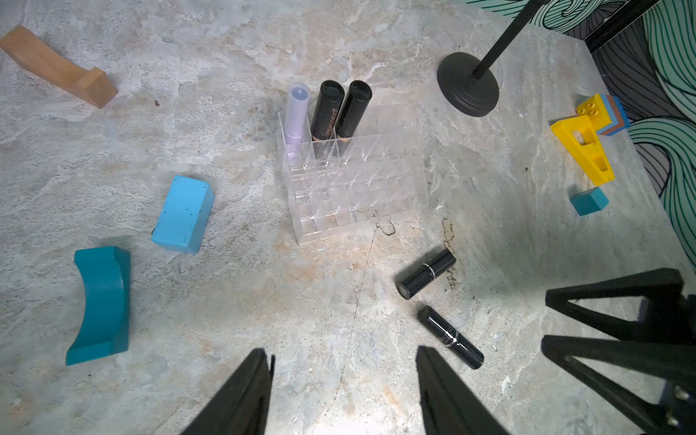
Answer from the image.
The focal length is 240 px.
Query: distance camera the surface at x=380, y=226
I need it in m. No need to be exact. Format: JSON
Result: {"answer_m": 0.29}
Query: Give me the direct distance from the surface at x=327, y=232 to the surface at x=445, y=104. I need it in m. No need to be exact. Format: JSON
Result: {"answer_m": 0.29}
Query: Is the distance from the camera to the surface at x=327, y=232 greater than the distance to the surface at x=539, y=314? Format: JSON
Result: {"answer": false}
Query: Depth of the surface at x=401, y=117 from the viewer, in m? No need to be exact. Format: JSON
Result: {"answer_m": 0.35}
